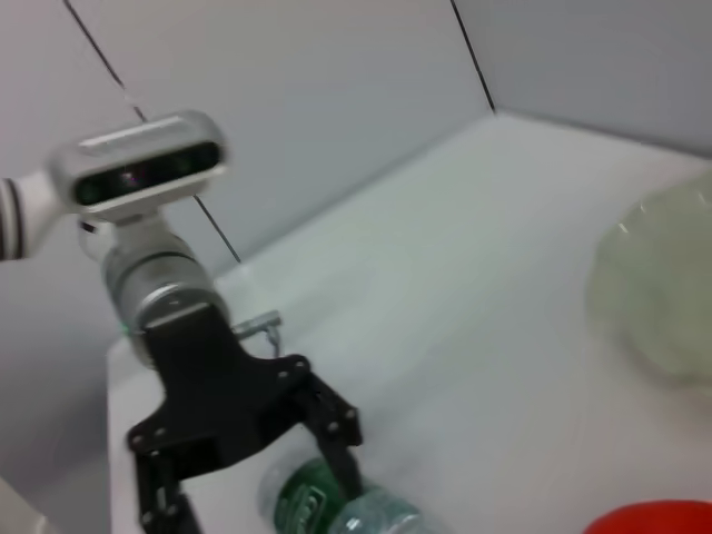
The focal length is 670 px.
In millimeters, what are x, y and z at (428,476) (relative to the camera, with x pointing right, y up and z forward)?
(43, -137, 445)

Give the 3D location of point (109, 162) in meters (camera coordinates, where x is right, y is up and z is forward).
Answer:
(-0.134, 0.056, 0.358)

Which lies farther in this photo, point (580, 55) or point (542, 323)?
point (580, 55)

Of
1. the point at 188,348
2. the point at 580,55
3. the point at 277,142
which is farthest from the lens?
the point at 277,142

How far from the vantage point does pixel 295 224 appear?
90.6 cm

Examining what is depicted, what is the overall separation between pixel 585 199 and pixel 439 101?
35.4 centimetres

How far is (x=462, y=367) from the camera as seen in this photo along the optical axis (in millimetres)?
514

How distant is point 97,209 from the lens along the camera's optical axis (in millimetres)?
363

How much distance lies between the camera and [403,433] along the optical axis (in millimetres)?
487

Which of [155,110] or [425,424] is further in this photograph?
[155,110]

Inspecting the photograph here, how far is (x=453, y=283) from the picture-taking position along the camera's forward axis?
1.999 feet

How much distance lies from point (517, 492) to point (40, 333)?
0.67m

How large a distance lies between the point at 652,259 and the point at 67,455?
2.643 feet

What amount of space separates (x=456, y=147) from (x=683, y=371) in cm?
48.7

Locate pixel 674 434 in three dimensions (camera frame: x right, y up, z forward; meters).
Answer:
(0.178, -0.095, 0.389)

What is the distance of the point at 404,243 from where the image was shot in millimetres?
710

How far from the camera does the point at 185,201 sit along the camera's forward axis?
33.84 inches

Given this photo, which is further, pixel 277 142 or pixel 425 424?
pixel 277 142

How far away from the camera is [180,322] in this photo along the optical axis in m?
0.37

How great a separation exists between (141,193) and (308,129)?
527mm

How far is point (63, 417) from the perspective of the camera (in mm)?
905

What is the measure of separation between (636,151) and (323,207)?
40.9 centimetres

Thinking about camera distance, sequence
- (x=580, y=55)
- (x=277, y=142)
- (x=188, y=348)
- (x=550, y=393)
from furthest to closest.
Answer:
(x=277, y=142), (x=580, y=55), (x=550, y=393), (x=188, y=348)
